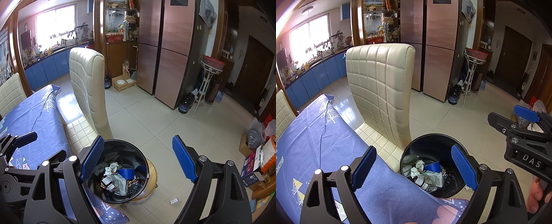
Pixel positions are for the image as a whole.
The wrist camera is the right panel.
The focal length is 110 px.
In this photo, of the black bin at (432, 165) and the blue patterned cloth at (328, 138), the one closer to the camera is the blue patterned cloth.
The surface at (458, 46) sits 98 cm from the camera.
Relative to the camera, the surface at (358, 108) sits at a depth of 58 cm.
The depth offset of the surface at (453, 74) relative to the cream quilted chair at (381, 83) is 94 cm.
The black bin at (432, 165) lies at a distance from the blue patterned cloth at (328, 138) of about 44 cm.
Out of the surface at (421, 100) and the surface at (441, 62), closest to the camera is the surface at (441, 62).
Looking through the camera, the surface at (434, 66) is about 125 cm away.
The surface at (334, 144) is at a depth of 24 cm.
